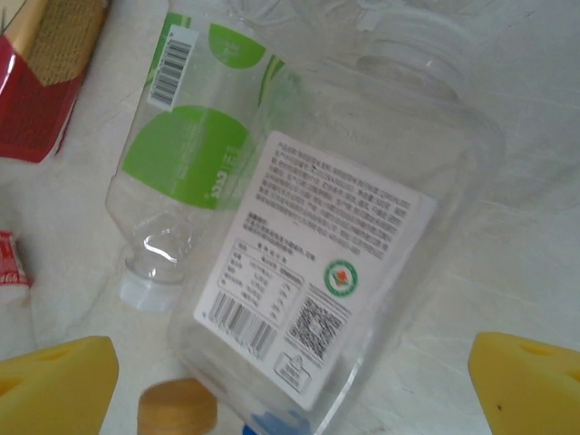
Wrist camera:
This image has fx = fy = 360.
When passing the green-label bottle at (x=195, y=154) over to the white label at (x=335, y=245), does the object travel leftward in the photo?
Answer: No.
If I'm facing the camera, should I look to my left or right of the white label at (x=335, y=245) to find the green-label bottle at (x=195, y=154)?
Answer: Right.
